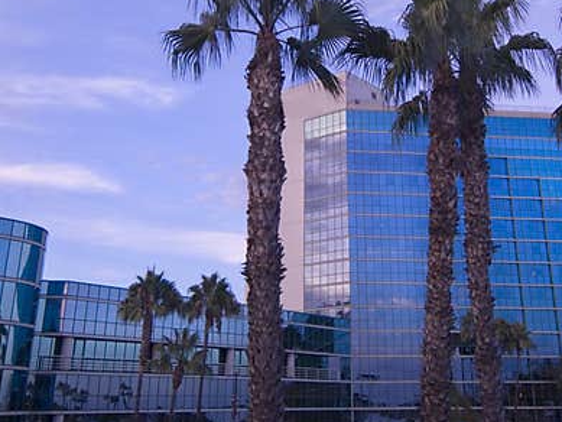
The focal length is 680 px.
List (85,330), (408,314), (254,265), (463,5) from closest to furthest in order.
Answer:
1. (254,265)
2. (463,5)
3. (85,330)
4. (408,314)

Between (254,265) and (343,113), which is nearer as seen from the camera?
(254,265)

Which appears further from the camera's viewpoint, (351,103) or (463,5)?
(351,103)

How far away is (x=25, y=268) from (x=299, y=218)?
41.7 m

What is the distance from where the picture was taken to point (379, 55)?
1748 cm

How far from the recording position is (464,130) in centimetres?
1739

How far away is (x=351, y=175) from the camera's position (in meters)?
77.1

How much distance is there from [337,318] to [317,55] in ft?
200

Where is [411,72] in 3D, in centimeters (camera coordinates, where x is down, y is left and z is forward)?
(-348, -329, 1666)

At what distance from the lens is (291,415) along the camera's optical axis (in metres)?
65.1

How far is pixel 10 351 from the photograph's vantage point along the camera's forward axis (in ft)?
135

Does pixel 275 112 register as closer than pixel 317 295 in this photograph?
Yes

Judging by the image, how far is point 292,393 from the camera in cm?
6491

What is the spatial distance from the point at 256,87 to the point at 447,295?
21.6ft

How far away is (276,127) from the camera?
45.8ft

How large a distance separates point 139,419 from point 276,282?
4415 centimetres

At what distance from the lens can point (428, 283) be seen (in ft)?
54.0

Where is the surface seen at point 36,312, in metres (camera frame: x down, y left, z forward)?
(5.93, 14.59, 43.62)

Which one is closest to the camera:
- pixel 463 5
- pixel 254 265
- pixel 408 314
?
pixel 254 265

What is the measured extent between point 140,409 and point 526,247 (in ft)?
152

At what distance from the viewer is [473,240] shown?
17021mm

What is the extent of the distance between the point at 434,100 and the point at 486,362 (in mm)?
6511

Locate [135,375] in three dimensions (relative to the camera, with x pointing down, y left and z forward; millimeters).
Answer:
(12064, 10755, 54263)
